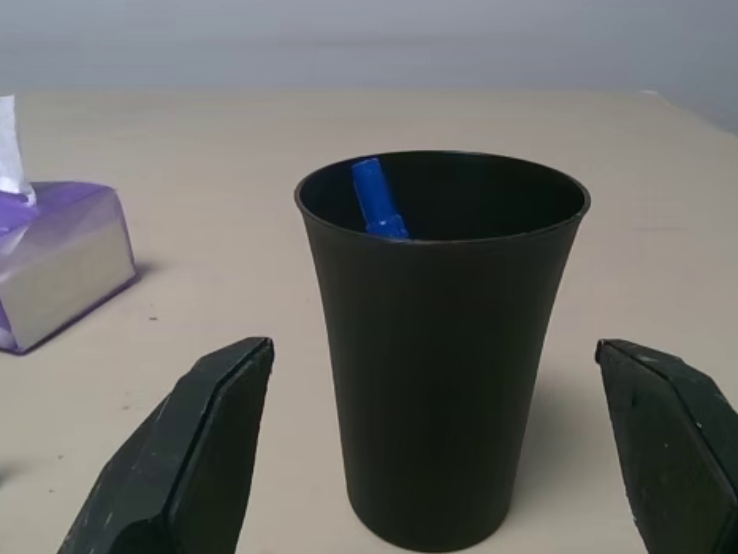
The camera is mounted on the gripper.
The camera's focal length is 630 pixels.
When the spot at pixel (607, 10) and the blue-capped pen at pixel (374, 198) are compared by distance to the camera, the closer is the blue-capped pen at pixel (374, 198).
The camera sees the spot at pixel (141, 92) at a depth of 1.078 m.
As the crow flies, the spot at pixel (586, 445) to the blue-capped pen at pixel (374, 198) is 0.153 m.
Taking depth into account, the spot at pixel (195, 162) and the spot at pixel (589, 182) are 0.395 m apart.
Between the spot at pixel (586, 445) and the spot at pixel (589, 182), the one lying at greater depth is the spot at pixel (589, 182).
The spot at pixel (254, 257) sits 0.442 m from the camera.
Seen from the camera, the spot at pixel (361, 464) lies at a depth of 0.211 m.
